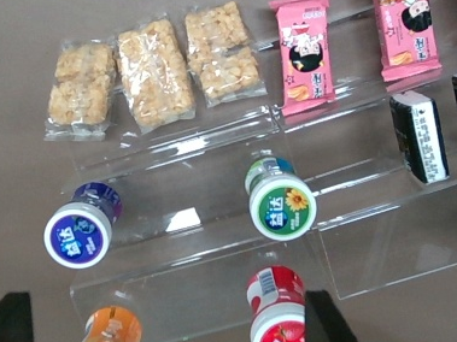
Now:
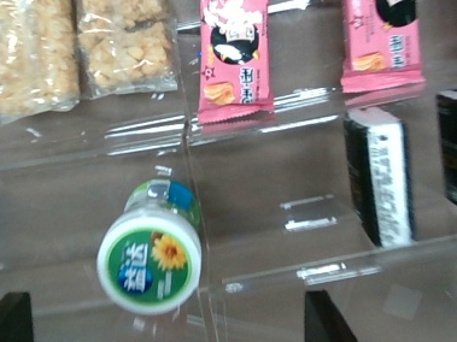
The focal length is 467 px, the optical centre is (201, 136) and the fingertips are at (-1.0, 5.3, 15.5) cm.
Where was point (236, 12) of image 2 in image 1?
[305, 35]
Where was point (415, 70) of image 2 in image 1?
[434, 59]
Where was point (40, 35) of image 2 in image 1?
[164, 67]
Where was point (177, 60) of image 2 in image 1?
[264, 73]
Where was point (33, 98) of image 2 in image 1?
[165, 112]
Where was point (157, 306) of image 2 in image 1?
[291, 235]
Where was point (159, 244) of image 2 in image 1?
[290, 195]
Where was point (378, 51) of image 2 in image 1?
[407, 50]
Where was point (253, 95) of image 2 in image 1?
[322, 92]
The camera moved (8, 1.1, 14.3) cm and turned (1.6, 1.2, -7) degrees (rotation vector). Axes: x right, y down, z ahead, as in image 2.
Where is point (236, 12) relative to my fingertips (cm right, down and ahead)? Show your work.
Same point in image 1: (305, 35)
Lens distortion: small
Corrected for the turn = (305, 35) rotated by (-1.6, -1.2, 7) degrees = (305, 62)
Parallax in x = 305 − 236 = 69 px
Pixels from centre = 305 − 201 = 104 px
Depth = (focal length × move right − pixels from centre × move ahead) ÷ parallax = (467 × 8 − 104 × 14.3) ÷ 69 = (3736 − 1487.2) ÷ 69 = 2248.8 ÷ 69 = 32.6 cm
Right of the camera = (x − centre x) × depth ÷ focal length = (236 − 201) × 32.6 ÷ 467 = 2.4 cm
Down from the camera = (y − centre y) × depth ÷ focal length = (12 − 136) × 32.6 ÷ 467 = -8.7 cm
From the fingertips = (right, down, depth) − fingertips = (2.4, -8.7, 32.6) − (-1.0, 5.3, 15.5) = (3.4, -14.0, 17.1) cm
Between the fingers? no
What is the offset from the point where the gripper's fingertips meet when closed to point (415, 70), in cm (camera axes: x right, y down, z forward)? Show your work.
Same point in image 1: (434, 59)
Lens distortion: small
Corrected for the turn = (434, 59) rotated by (-1.6, -1.2, 7) degrees = (428, 101)
Parallax in y = 101 − 70 = 31 px
Pixels from centre = 101 − 136 = -35 px
Depth = (focal length × move down − pixels from centre × move ahead) ÷ parallax = (467 × 1.1 − (-35) × 14.3) ÷ 31 = (513.7 − (-500.5)) ÷ 31 = 1014.2 ÷ 31 = 32.7 cm
Right of the camera = (x − centre x) × depth ÷ focal length = (415 − 201) × 32.7 ÷ 467 = 15.0 cm
Down from the camera = (y − centre y) × depth ÷ focal length = (70 − 136) × 32.7 ÷ 467 = -4.6 cm
From the fingertips = (right, down, depth) − fingertips = (15.0, -4.6, 32.7) − (-1.0, 5.3, 15.5) = (16.0, -9.9, 17.2) cm
Between the fingers? no
